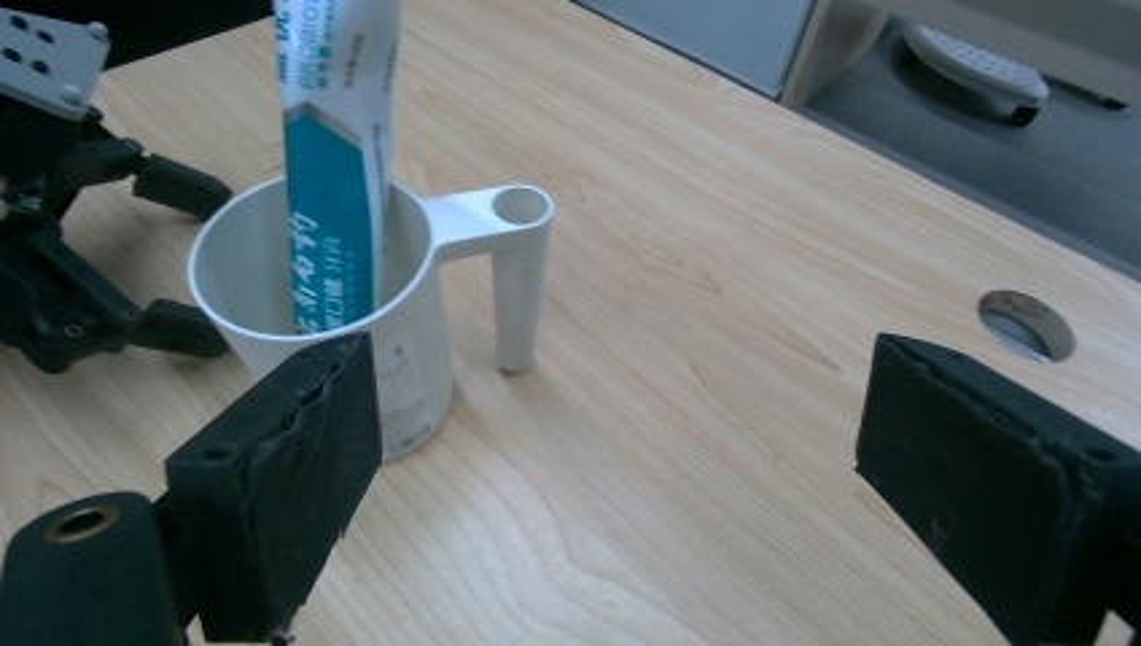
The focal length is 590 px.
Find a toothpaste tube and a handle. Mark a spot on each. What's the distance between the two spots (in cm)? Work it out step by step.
Toothpaste tube: pixel (337, 33), depth ≈ 15.9 cm
Handle: pixel (493, 222), depth ≈ 19.7 cm
Difference across the image ≈ 5.9 cm
Depth difference = 19.7 - 15.9 = 3.8 cm
Distance = √(difference across the image² + depth difference²) = √(5.9² + 3.8²) = 7.0 cm
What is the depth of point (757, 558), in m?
0.232
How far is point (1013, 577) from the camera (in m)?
0.067
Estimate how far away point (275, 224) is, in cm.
21.2
